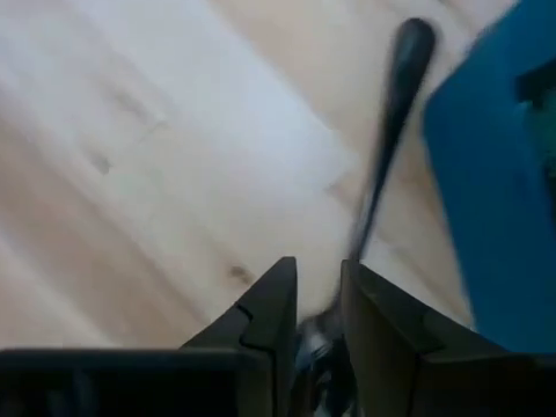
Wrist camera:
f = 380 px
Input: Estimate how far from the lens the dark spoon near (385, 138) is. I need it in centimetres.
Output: 16.7 centimetres
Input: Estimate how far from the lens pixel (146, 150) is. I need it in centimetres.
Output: 16.1 centimetres
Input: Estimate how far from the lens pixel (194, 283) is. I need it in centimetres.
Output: 16.1 centimetres
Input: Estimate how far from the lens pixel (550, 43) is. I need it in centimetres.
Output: 12.7 centimetres
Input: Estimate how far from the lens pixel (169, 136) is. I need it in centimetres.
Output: 16.2 centimetres
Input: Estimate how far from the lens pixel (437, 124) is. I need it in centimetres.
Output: 15.3 centimetres
